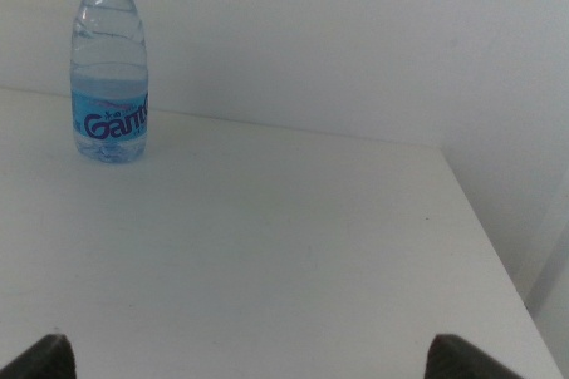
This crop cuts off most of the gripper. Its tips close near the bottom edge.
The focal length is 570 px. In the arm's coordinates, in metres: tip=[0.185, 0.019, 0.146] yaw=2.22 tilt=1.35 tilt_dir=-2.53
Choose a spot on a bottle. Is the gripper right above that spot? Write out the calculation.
Bottle: at (109, 52)
Going straight down, the gripper lands: below the picture
Gap right in the picture ≈ -0.089 m
Gap up in the picture ≈ 0.382 m
Picture right, in the arm's axes = (cos(yaw), sin(yaw)) = (cos(2.22), sin(2.22)) = (-0.605, 0.797)
Picture up, in the arm's axes = (-sin(yaw), cos(yaw)) = (-0.797, -0.605)
Move = gap right * picture right + gap up * picture up = -0.089 * (-0.605, 0.797) + 0.382 * (-0.797, -0.605) = (-0.251, -0.302) m
Target = tip + move = (0.185, 0.019) + (-0.251, -0.302) = (-0.066, -0.283) m
Length of the move = sqrt((-0.251)^2 + (-0.302)^2) = 0.393 m
Lined up (within 0.02 m)? 0.393 >= 0.02, so no
